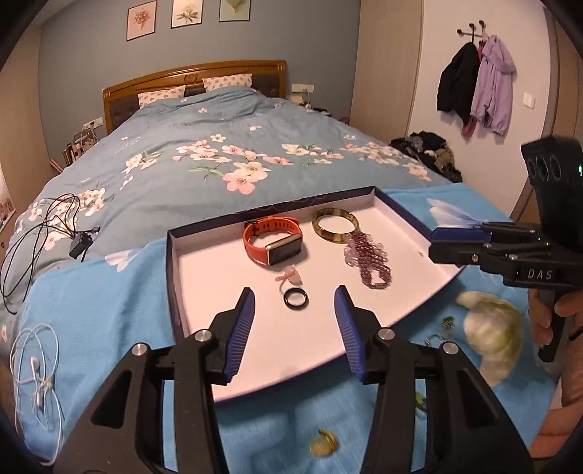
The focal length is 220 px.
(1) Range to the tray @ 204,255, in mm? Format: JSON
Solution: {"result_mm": 238}
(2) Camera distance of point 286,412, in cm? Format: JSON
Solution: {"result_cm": 12.5}
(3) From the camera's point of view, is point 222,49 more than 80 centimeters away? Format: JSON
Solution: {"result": true}
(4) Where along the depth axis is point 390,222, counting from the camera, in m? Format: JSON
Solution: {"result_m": 0.309}
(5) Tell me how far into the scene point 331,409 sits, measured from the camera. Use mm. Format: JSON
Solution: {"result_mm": 128}
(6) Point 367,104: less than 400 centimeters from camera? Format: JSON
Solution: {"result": true}
